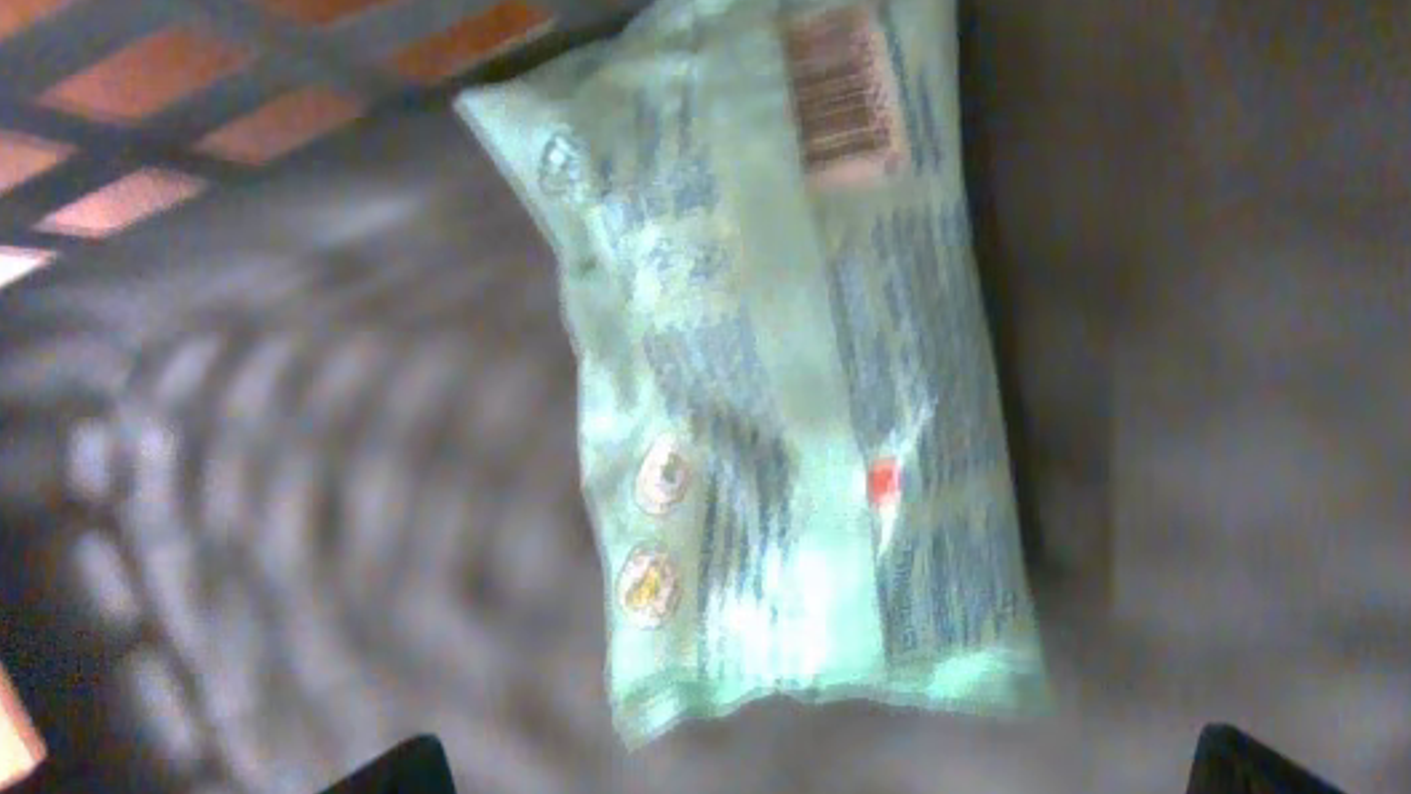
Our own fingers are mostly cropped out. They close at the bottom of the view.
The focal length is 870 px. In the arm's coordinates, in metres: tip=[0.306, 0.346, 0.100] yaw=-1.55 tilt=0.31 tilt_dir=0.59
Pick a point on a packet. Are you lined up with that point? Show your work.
Packet: at (821, 388)
Going straight down, the gripper lands at: (870, 629)
Error right in the image ≈ -0.009 m
Error up in the image ≈ 0.037 m
Image right, in the arm's axes = (cos(yaw), sin(yaw)) = (cos(-1.55), sin(-1.55)) = (0.021, -1.000)
Image up, in the arm's axes = (-sin(yaw), cos(yaw)) = (1.000, 0.021)
Move = error right × image right + error up × image up = -0.009 × (0.021, -1.000) + 0.037 × (1.000, 0.021) = (0.037, 0.010) m
New position = tip + move = (0.306, 0.346) + (0.037, 0.010) = (0.343, 0.356) m
Length of the move = √(0.037² + 0.010²) = 0.038 m
Lined up (within 0.02 m)? 0.038 ≥ 0.02, so no
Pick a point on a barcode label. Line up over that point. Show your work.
Barcode label: at (835, 41)
Going straight down, the gripper lands at: (870, 629)
Error right in the image ≈ -0.009 m
Error up in the image ≈ 0.089 m
Image right, in the arm's axes = (cos(yaw), sin(yaw)) = (cos(-1.55), sin(-1.55)) = (0.021, -1.000)
Image up, in the arm's axes = (-sin(yaw), cos(yaw)) = (1.000, 0.021)
Move = error right × image right + error up × image up = -0.009 × (0.021, -1.000) + 0.089 × (1.000, 0.021) = (0.089, 0.011) m
New position = tip + move = (0.306, 0.346) + (0.089, 0.011) = (0.395, 0.357) m
Length of the move = √(0.089² + 0.011²) = 0.090 m
Lined up to begin with (within 0.02 m)? 0.090 ≥ 0.02, so no
